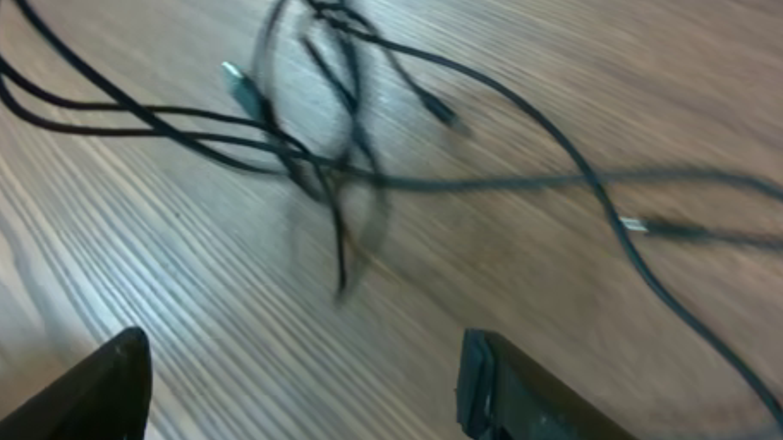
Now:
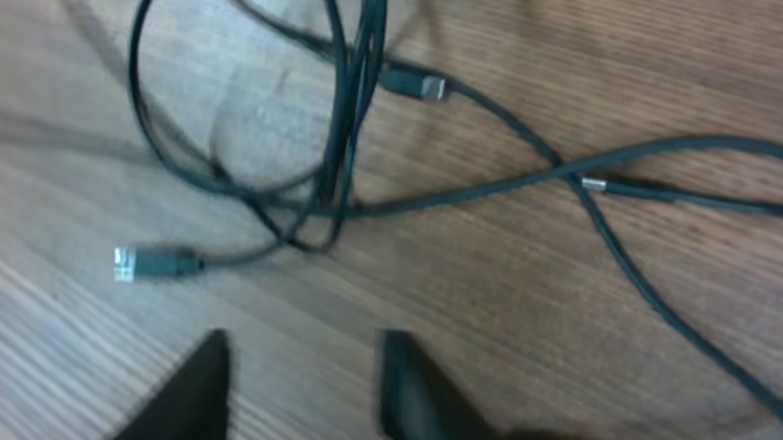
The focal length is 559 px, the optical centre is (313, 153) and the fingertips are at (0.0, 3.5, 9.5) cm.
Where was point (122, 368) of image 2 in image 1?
[221, 283]
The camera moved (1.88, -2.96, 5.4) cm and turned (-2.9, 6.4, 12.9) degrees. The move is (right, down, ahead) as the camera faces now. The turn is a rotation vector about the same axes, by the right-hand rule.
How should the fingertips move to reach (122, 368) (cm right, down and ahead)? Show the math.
Match in image 1: (221, 283)
Lens distortion: small
With the camera's turn undone = (221, 283) rotated by (2.9, -6.4, -12.9) degrees = (186, 281)
Shift in y = 281 − 368 = -87 px
Pixels from centre = 281 − 153 = 128 px
Depth = (focal length × move down − pixels from centre × move ahead) ÷ shift = (559 × (-2.96) − 128 × 5.4) ÷ (-87) = (-1654.64 − 691.2) ÷ (-87) = -2345.84 ÷ (-87) = 27.0 cm
Right of the camera = (x − centre x) × depth ÷ focal length = (122 − 313) × 27.0 ÷ 559 = -9.2 cm
Down from the camera = (y − centre y) × depth ÷ focal length = (368 − 153) × 27.0 ÷ 559 = 10.4 cm
From the fingertips = (right, down, depth) − fingertips = (-9.2, 10.4, 27.0) − (0.0, 3.5, 9.5) = (-9.2, 6.9, 17.5) cm
Would the fingertips close on that exact spot? no
